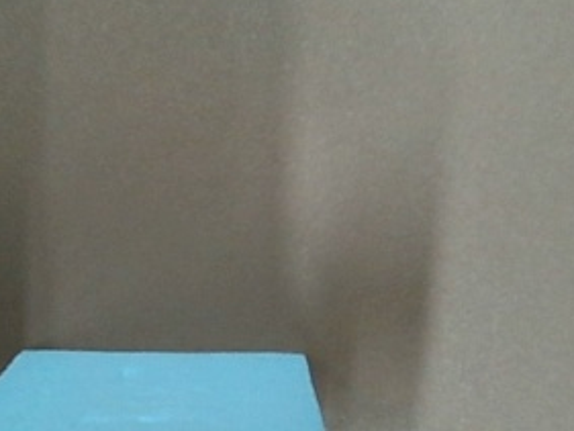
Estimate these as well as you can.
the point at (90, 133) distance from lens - 15.8 centimetres
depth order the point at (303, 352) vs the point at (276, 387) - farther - The point at (303, 352)
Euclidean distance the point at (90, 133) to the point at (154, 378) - 5.1 centimetres
